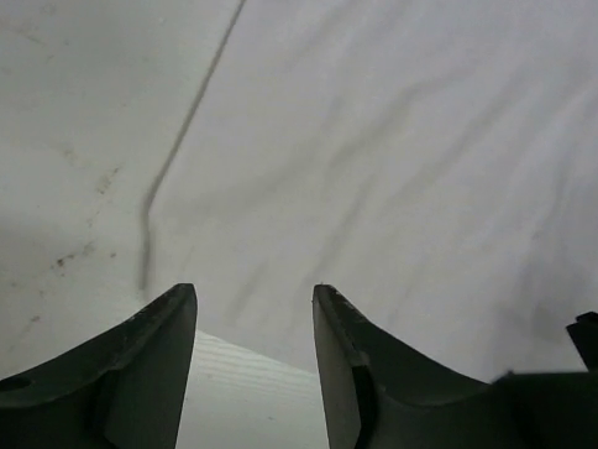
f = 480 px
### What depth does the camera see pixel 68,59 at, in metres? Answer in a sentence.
The z-distance from the camera to pixel 68,59 is 0.228 metres.

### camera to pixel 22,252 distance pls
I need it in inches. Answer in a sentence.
Relative to the camera, pixel 22,252 sits at a depth of 9.3 inches.

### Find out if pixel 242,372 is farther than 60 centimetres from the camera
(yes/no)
no

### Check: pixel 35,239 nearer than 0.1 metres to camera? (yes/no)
no

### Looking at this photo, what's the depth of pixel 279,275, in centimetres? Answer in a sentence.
From the viewpoint of this photo, pixel 279,275 is 29.2 centimetres away.

